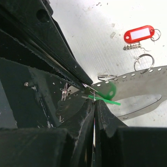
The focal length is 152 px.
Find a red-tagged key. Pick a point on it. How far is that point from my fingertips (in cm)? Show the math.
Where the fingertips would meet: at (94, 101), depth ≈ 14.9 cm
Red-tagged key: at (139, 33), depth ≈ 24.6 cm
Forward = object depth − fingertip depth = 24.6 − 14.9 = 9.7 cm
Right of the fingertips ≈ 7.2 cm
Down from the fingertips ≈ -9.9 cm
Total distance = √(forward² + right² + down²) = √(9.7² + 7.2² + (-9.9)²) = 15.6 cm
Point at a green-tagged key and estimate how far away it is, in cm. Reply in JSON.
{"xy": [106, 89], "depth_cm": 16.2}
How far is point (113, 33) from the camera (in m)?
0.259
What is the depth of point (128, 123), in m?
0.252
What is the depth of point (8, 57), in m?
0.099
